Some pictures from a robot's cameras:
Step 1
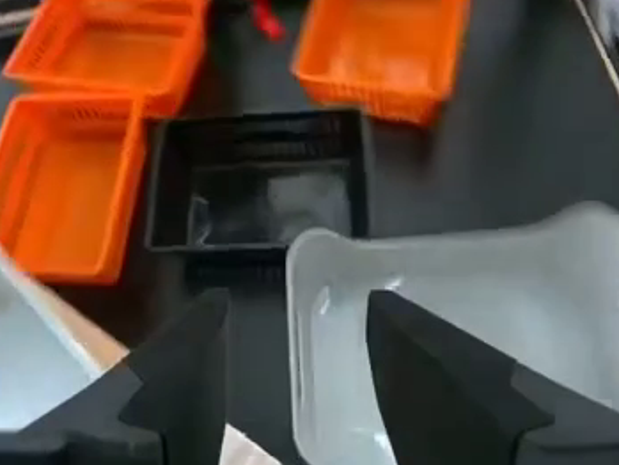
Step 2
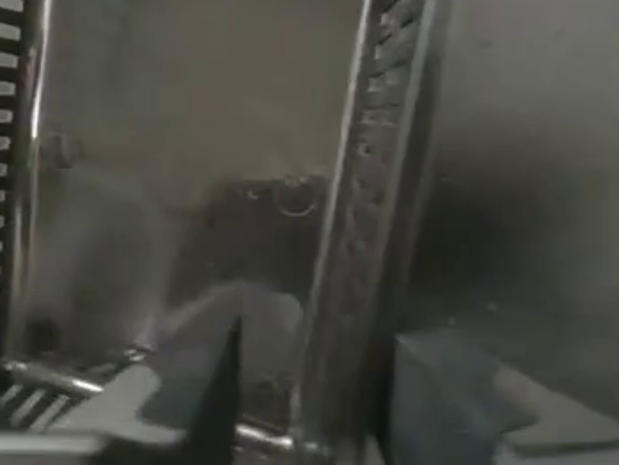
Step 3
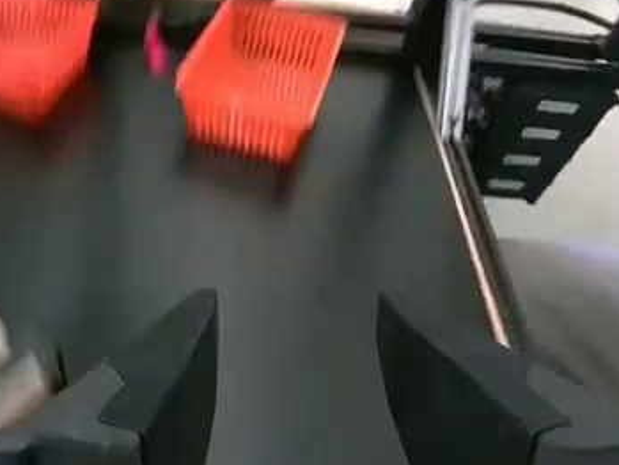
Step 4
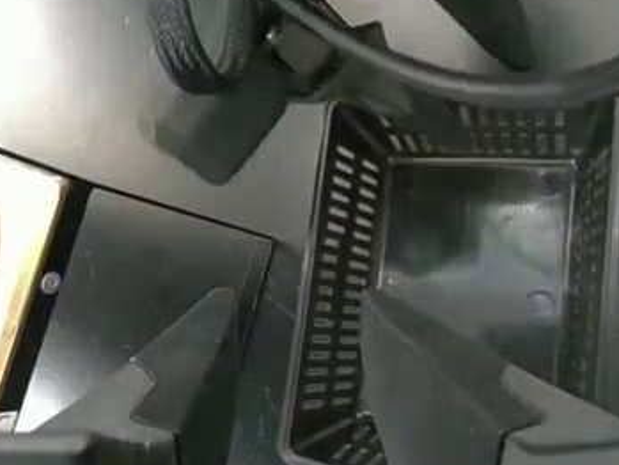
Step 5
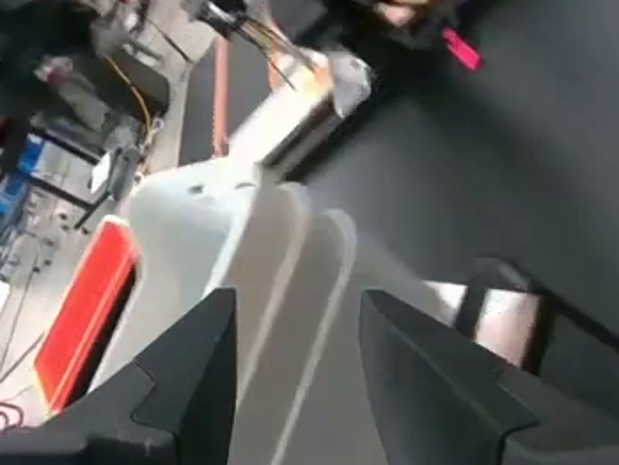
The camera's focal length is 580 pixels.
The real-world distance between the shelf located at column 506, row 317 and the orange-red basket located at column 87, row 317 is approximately 36.7 centimeters.
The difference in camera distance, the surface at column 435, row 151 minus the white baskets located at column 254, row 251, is 36.9 centimeters.
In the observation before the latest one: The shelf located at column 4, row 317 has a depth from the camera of 17.1 centimeters.
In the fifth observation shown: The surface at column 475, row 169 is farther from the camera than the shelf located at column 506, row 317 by 25.6 centimeters.
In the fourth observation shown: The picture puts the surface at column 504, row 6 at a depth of 20.9 centimeters.
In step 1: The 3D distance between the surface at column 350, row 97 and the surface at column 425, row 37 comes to 9.6 centimeters.
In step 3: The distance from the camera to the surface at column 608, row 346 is 71.7 centimeters.
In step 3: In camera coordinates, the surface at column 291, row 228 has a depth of 44.2 centimeters.
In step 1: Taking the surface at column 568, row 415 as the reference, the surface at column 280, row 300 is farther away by 34.6 centimeters.
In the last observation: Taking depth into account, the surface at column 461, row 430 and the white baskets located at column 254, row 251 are 11.4 centimeters apart.
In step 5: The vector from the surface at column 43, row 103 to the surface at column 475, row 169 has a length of 34.4 centimeters.
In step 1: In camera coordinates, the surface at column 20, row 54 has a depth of 45.2 centimeters.
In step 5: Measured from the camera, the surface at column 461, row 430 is 6.9 centimeters away.
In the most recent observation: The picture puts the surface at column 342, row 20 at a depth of 59.4 centimeters.
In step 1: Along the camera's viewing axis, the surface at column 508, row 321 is 39.7 centimeters out.
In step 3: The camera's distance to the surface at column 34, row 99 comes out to 45.0 centimeters.
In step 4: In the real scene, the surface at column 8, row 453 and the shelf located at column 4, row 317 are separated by 15.8 centimeters, point to point.
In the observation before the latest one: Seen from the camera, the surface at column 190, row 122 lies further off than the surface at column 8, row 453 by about 11.0 centimeters.
